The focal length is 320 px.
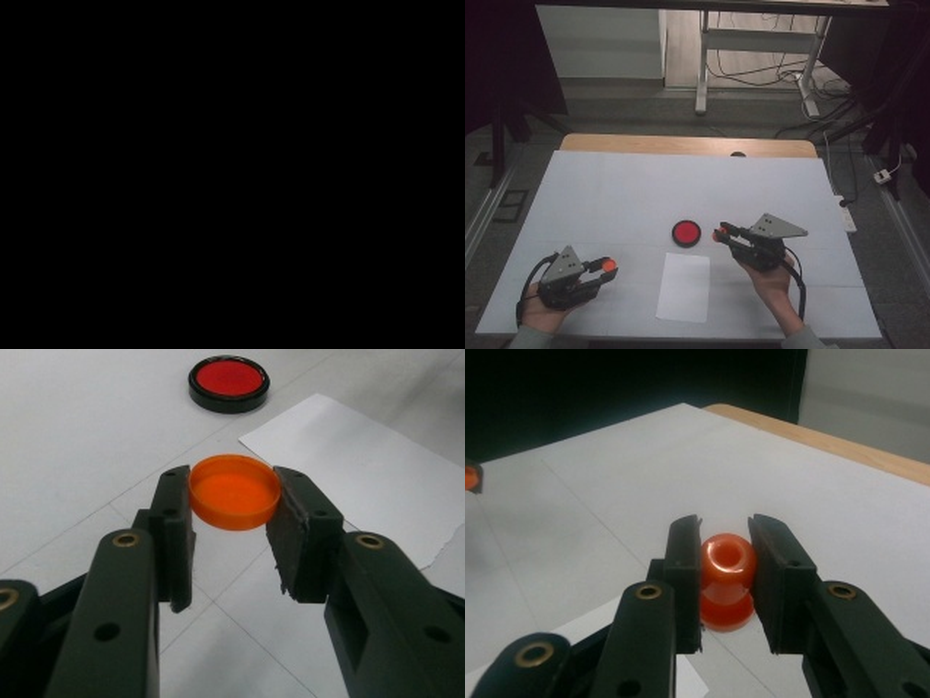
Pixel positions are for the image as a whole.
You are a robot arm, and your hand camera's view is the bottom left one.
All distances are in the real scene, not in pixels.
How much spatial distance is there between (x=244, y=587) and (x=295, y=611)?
0.029 m

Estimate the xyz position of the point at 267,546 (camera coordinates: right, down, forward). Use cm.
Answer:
(2.0, 1.3, 18.7)

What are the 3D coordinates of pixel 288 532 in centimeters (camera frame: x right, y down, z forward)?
(1.5, 0.3, 9.0)

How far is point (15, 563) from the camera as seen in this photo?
6.48 inches

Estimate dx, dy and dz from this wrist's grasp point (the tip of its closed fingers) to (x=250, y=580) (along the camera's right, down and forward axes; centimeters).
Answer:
(1.3, 3.6, 6.6)

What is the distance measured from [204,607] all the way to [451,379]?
0.329 m

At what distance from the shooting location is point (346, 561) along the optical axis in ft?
0.238

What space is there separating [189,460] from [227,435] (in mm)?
39

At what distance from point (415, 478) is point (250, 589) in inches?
5.86

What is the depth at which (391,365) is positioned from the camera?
32.5 cm

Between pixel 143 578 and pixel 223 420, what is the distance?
0.213m

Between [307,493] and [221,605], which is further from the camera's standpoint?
[221,605]

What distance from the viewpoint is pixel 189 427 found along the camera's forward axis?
24.4 cm

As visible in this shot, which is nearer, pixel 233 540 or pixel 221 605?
pixel 221 605

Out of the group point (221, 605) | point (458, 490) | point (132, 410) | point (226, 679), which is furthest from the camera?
point (132, 410)

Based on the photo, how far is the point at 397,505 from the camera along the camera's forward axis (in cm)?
21.5

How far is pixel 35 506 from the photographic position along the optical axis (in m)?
0.188

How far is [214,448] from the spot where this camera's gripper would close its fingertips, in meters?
0.135

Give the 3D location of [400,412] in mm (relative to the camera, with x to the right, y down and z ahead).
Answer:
(142, -95, 278)

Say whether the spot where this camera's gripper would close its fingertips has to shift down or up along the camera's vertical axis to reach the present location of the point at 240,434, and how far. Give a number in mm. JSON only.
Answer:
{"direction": "up", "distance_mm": 65}

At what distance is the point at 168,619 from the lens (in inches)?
6.17

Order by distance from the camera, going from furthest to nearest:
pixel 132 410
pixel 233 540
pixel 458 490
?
1. pixel 132 410
2. pixel 458 490
3. pixel 233 540

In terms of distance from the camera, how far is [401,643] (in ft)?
0.165

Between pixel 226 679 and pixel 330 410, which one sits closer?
pixel 226 679

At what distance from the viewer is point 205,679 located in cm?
14.2

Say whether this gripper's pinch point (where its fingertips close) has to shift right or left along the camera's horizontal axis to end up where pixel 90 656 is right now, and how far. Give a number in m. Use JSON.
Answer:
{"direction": "left", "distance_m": 0.017}

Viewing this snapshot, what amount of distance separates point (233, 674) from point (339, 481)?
0.145 m
